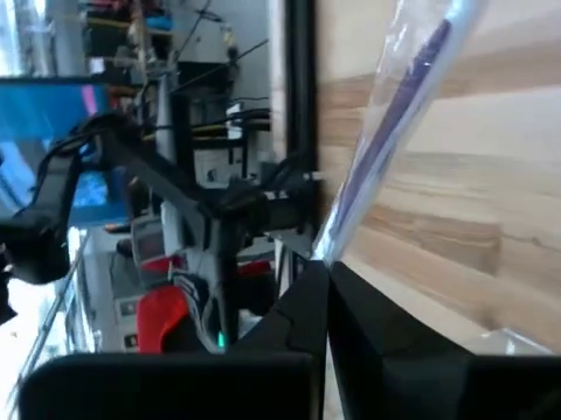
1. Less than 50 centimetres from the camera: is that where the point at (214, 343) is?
nope
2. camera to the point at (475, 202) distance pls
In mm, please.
284 millimetres.
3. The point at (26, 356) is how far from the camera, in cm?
The depth is 404.3 centimetres.
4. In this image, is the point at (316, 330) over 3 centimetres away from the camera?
yep
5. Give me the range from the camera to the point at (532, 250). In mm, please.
About 244 millimetres from the camera.
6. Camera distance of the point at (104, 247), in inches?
192.7 inches or so.
